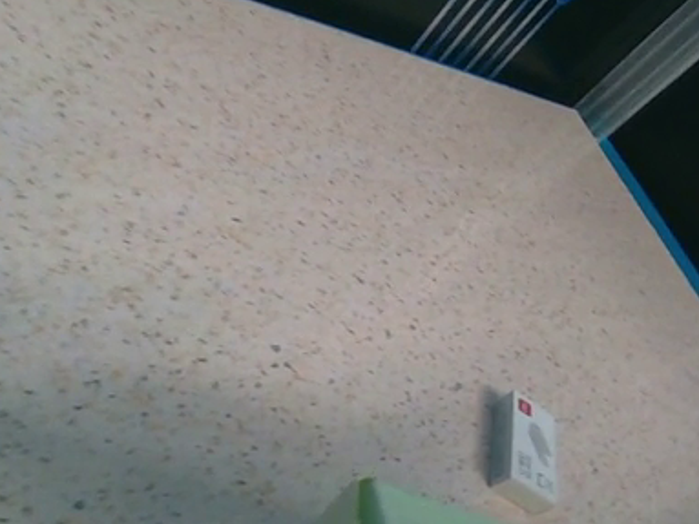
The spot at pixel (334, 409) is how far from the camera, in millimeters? The z-distance from the camera to the spot at pixel (334, 409) is 304 mm.
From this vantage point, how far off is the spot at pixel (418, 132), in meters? Relative to the camera, the spot at pixel (418, 132) sits at a depth of 0.508 m.
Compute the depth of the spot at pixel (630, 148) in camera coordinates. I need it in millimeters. The spot at pixel (630, 148) sits 787 mm from the camera.
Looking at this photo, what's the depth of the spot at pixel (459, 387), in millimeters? In camera coordinates, the spot at pixel (459, 387) has a depth of 364 mm.
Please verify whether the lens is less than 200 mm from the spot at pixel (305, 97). no
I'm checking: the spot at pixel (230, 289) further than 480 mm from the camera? no
